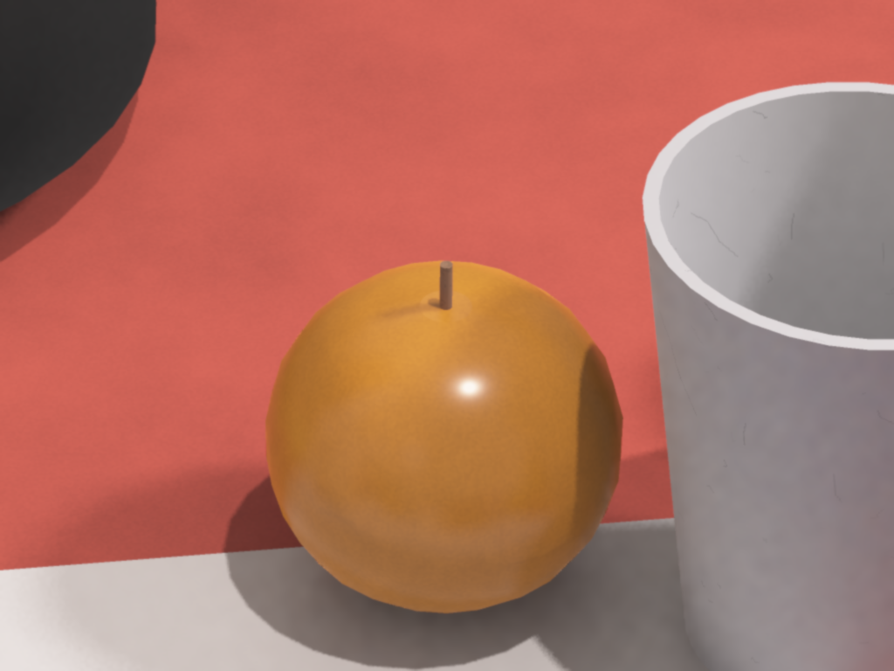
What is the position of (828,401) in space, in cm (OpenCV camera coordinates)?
(6.9, 1.2, 69.2)

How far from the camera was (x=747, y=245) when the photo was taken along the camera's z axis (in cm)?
75.6

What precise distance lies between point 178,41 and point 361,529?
0.762ft

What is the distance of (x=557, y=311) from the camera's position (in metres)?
0.759

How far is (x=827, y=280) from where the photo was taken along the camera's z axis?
766 mm

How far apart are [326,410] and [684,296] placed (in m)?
0.083

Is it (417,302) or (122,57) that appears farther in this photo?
(122,57)

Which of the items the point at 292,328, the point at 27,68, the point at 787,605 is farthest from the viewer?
the point at 27,68

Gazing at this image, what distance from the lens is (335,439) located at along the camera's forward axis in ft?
2.433

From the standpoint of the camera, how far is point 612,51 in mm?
941

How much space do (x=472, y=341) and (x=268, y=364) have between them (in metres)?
0.109

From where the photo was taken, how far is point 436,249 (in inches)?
34.53

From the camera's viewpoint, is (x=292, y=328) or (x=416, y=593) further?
(x=292, y=328)

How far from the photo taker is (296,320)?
0.856 m

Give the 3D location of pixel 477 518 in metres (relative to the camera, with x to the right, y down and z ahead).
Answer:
(0.006, 0.035, 0.739)

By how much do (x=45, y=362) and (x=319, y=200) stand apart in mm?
84

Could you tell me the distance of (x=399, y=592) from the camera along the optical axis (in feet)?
2.470

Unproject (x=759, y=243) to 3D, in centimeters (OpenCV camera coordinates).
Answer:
(6.1, -1.8, 75.7)

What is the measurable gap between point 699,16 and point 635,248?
98 mm

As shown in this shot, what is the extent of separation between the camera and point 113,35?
3.000ft

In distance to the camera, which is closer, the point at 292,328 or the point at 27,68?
the point at 292,328

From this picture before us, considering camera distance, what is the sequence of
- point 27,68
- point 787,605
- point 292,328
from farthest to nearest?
1. point 27,68
2. point 292,328
3. point 787,605

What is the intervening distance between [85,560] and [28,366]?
0.066 m
